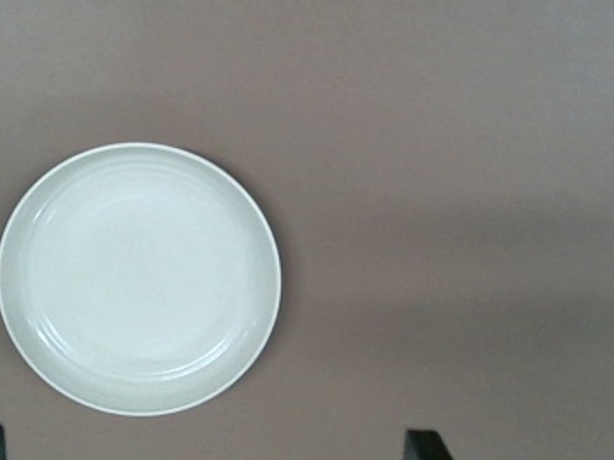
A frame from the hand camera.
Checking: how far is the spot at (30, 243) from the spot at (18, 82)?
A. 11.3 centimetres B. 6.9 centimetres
A

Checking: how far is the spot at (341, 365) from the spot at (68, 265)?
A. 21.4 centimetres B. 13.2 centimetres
A

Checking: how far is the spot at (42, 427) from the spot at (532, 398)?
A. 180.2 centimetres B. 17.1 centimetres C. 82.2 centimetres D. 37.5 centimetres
D

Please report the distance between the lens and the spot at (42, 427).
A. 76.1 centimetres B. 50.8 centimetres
B

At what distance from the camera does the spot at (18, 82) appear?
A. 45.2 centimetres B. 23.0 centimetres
A

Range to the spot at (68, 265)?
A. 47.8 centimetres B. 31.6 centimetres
A

